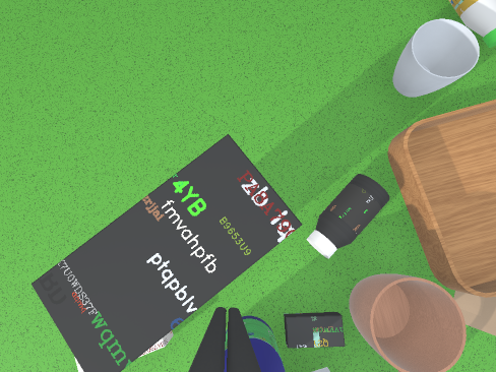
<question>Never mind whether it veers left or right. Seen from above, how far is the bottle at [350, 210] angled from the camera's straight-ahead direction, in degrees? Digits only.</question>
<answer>39</answer>
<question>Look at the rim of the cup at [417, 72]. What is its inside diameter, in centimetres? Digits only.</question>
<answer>6.4</answer>
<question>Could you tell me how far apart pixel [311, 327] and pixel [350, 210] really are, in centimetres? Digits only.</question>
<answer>12.7</answer>
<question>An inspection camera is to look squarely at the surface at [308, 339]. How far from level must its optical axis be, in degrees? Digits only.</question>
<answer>90</answer>
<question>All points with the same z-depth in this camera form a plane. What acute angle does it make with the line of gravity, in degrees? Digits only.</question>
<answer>81</answer>
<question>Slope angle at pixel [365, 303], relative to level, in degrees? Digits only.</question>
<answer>89</answer>
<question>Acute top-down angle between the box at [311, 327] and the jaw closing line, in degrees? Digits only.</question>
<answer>5</answer>
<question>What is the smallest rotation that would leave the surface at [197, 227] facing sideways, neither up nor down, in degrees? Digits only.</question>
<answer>90</answer>
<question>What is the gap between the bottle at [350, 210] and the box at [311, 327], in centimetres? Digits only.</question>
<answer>5.7</answer>
